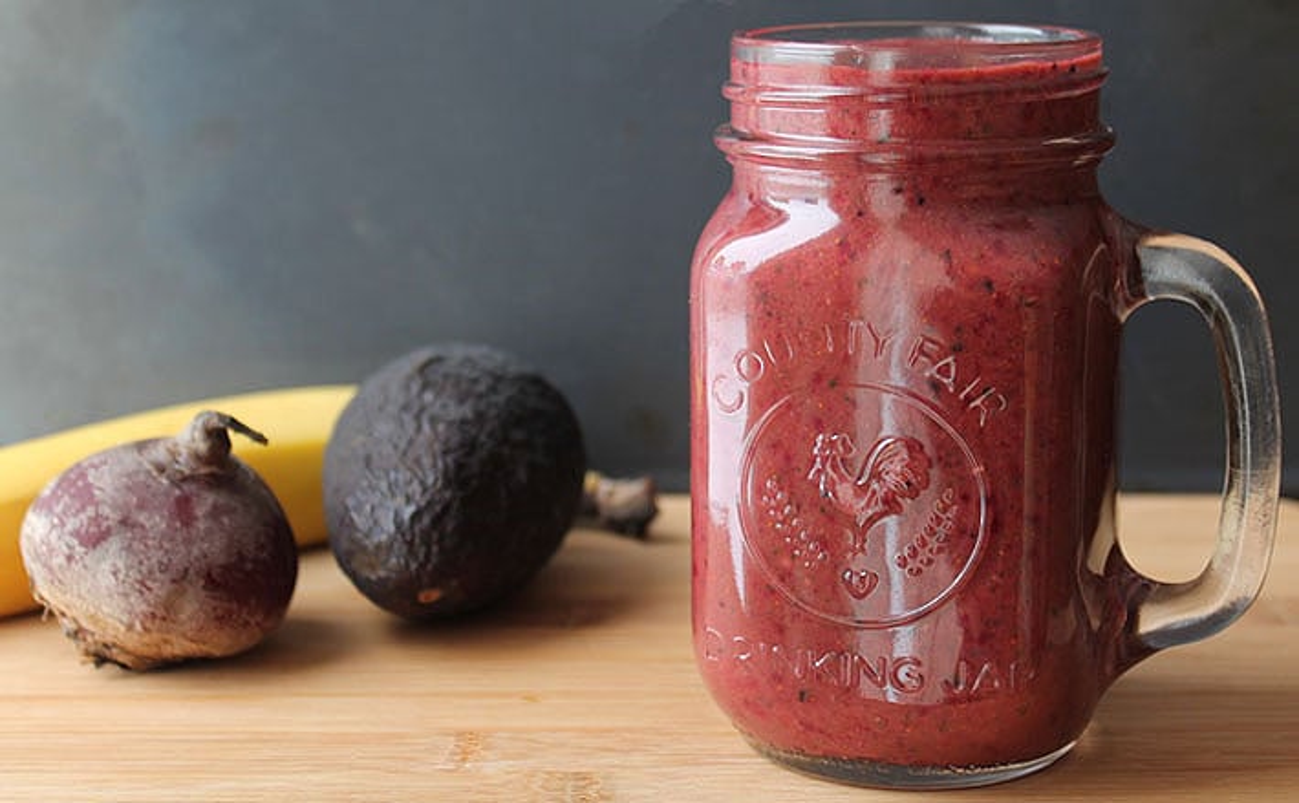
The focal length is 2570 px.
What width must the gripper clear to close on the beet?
~2.2 in
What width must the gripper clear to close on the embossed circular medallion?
~1.7 in
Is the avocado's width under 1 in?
No
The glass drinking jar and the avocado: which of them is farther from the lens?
The avocado
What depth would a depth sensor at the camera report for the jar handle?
~18.9 in
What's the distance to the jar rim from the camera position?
~19.0 in
